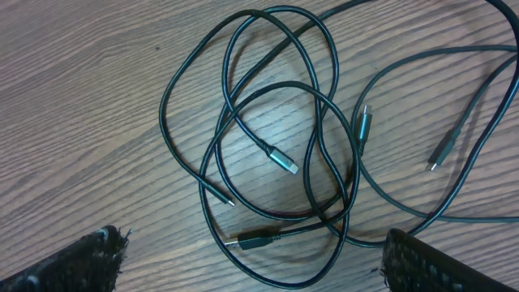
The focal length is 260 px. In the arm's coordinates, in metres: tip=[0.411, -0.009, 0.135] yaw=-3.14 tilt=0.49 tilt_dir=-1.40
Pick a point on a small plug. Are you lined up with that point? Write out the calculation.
Small plug: pixel (448, 142)
Spot straight below the gripper: (271, 191)
Offset right in the image ≈ 0.146 m
Offset up in the image ≈ 0.044 m
Image right, in the arm's axes = (cos(yaw), sin(yaw)) = (cos(-3.14), sin(-3.14)) = (-1.000, -0.002)
Image up, in the arm's axes = (-sin(yaw), cos(yaw)) = (0.002, -1.000)
Move = offset right * image right + offset up * image up = 0.146 * (-1.000, -0.002) + 0.044 * (0.002, -1.000) = (-0.146, -0.044) m
New position = tip + move = (0.411, -0.009) + (-0.146, -0.044) = (0.265, -0.053) m
Length of the move = sqrt((-0.146)^2 + (-0.044)^2) = 0.152 m
Lined up (within 0.02 m)? 0.152 >= 0.02, so no
